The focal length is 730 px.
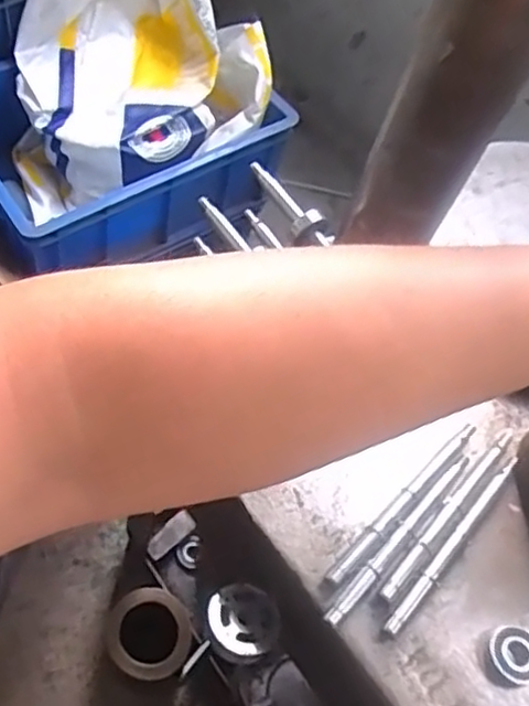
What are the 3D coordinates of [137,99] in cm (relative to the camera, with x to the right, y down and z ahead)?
(-17.3, -33.8, 94.6)

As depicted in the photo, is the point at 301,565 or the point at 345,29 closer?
the point at 301,565

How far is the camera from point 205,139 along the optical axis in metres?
0.932

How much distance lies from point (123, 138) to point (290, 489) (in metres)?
0.557

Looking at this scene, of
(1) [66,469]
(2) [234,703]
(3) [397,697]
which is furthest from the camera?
(2) [234,703]

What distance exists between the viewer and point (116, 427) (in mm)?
234

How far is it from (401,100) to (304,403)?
25.7cm

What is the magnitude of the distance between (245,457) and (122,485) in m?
0.045

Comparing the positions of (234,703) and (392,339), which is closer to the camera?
(392,339)

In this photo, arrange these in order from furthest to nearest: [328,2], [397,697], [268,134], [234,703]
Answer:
[328,2] → [268,134] → [234,703] → [397,697]

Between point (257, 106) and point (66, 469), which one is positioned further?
point (257, 106)

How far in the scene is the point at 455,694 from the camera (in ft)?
1.546

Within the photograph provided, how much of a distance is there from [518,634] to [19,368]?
39.7 centimetres

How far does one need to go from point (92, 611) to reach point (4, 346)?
0.722 metres

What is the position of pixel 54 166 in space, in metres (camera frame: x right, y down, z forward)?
(-0.281, -0.248, 0.928)

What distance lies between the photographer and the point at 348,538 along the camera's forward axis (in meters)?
0.507

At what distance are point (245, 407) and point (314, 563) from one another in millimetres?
279

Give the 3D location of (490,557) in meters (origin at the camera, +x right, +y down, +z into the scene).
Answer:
(0.150, 0.139, 0.527)

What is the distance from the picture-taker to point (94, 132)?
0.906 meters

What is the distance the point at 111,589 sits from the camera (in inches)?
34.39

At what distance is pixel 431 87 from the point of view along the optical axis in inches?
16.67

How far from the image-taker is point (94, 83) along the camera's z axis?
943 mm

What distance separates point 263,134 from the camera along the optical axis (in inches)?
36.74
